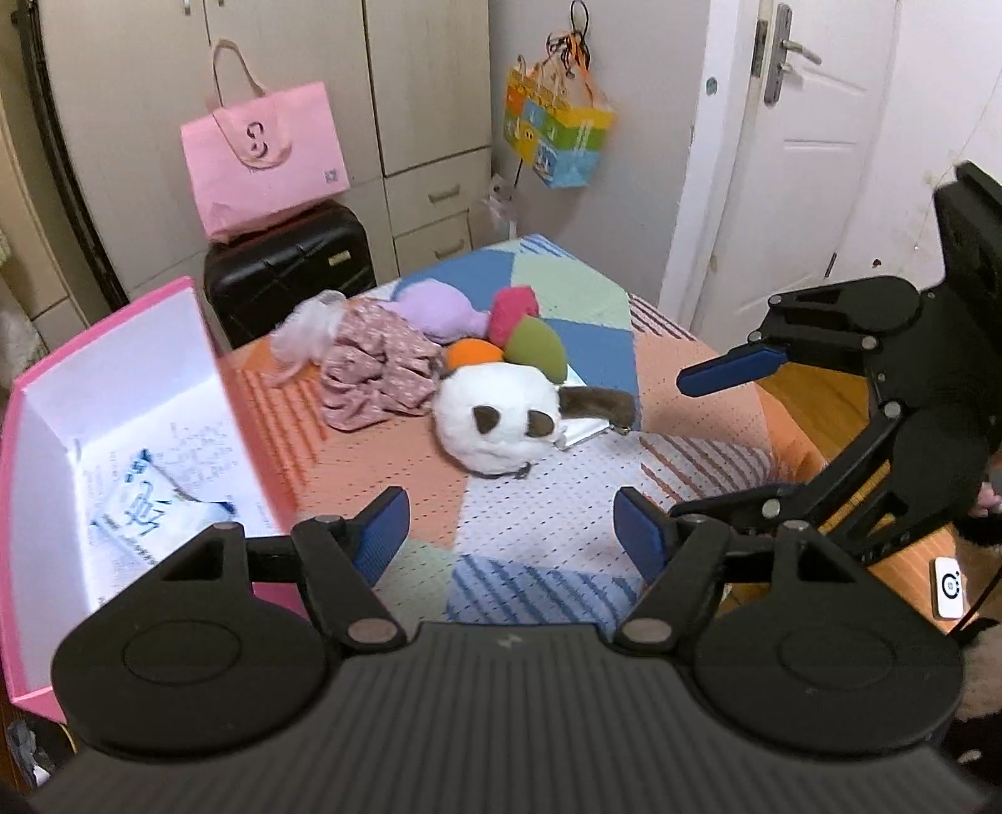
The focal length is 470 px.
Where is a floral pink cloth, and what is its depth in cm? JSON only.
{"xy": [381, 369], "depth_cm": 36.0}
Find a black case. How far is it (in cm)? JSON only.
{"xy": [262, 275], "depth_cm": 80.4}
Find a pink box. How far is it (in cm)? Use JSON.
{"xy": [144, 380], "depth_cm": 33.0}
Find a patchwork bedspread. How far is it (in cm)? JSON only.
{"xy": [506, 549], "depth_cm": 28.8}
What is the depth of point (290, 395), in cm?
37.6
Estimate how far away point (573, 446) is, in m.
0.344
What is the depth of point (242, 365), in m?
0.398
